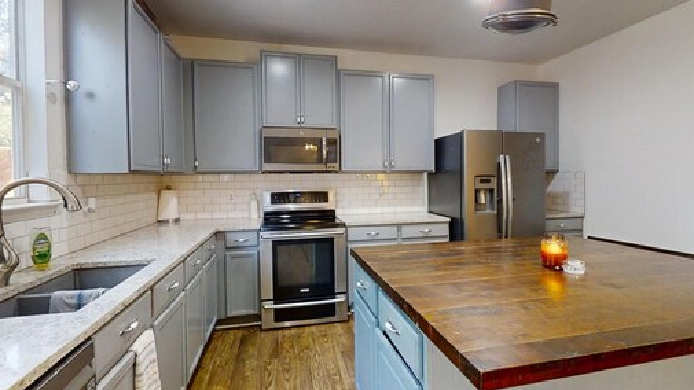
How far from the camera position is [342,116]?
3342 mm

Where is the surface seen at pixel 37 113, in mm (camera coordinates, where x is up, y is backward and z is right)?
(415, -1719, -1556)

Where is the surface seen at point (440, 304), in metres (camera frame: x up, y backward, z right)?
(-0.34, -1.07, 0.29)

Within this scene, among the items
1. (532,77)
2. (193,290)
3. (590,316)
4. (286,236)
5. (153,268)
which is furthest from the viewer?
(532,77)

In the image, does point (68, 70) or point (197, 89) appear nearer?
point (68, 70)

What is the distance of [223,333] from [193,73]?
2283 millimetres

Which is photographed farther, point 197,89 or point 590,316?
point 197,89

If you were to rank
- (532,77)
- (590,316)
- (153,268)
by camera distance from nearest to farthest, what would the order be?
1. (590,316)
2. (153,268)
3. (532,77)

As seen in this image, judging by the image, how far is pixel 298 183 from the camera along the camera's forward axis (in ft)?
11.7

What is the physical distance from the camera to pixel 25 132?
5.58 ft

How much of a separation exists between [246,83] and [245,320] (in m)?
2.15

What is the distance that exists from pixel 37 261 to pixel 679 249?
166 inches

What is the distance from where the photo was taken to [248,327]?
304cm

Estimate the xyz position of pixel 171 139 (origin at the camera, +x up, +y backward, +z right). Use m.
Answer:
(0.44, -2.64, -1.36)

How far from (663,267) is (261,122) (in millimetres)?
2934

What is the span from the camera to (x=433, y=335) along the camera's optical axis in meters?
0.90

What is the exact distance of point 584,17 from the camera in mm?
2802

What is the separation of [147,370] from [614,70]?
14.0ft

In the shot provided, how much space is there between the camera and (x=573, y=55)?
3.61 metres

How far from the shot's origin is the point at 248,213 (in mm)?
3486

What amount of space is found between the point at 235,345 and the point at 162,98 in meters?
1.96

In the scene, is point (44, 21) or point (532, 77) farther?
point (532, 77)

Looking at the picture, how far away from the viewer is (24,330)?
3.27 ft
